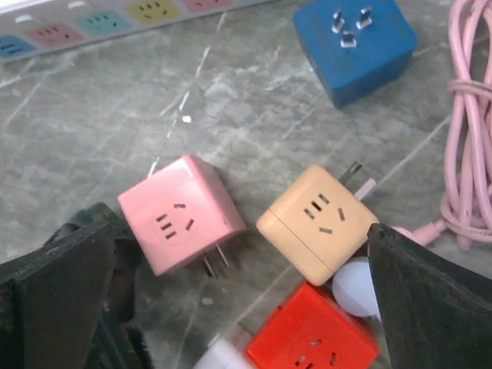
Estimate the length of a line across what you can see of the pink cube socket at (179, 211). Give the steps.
True size ≈ 6.0 cm
Edge pixels: (157, 171), (202, 252)
Size in pixels = √((202 - 157)² + (252 - 171)²) = 93 px
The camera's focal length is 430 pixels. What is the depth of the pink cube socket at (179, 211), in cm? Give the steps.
Depth = focal length × true size / size in pixels = 430 × 6.0 / 93 = 27.7 cm
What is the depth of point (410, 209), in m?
0.31
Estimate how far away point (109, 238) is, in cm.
14.4
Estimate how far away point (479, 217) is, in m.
0.27
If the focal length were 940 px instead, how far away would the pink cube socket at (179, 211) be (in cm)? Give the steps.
Depth = focal length × true size / size in pixels = 940 × 6.0 / 93 = 60.6 cm
